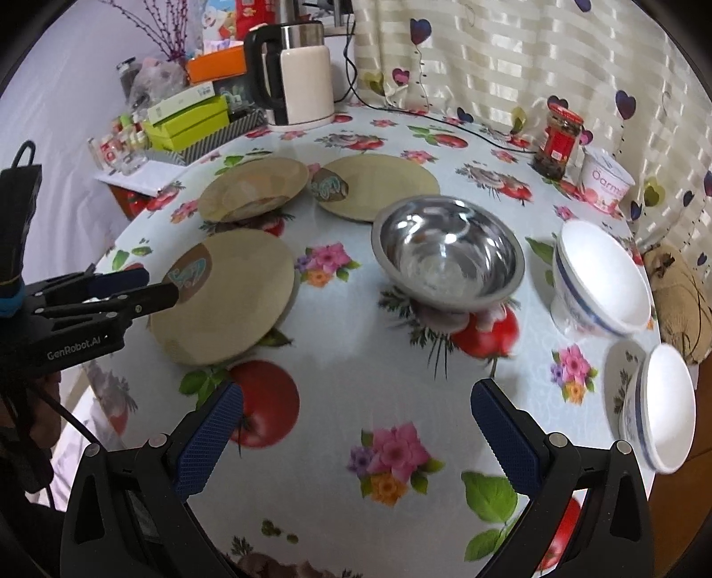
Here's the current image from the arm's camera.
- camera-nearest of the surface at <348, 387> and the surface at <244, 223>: The surface at <348, 387>.
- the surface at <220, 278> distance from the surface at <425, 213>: 204 millimetres.
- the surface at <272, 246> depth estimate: 247 millimetres.
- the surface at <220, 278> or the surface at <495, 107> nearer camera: The surface at <220, 278>.
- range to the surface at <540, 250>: 253 millimetres.
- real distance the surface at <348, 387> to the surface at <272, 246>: 148 millimetres.
